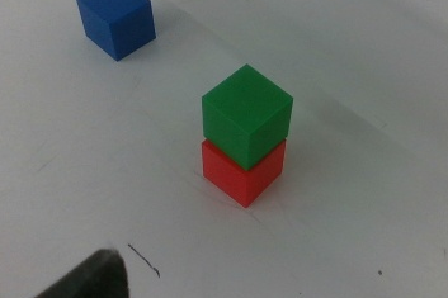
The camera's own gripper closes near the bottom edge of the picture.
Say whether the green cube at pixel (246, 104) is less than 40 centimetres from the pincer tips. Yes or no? Yes.
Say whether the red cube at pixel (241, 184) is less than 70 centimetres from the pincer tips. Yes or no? Yes.
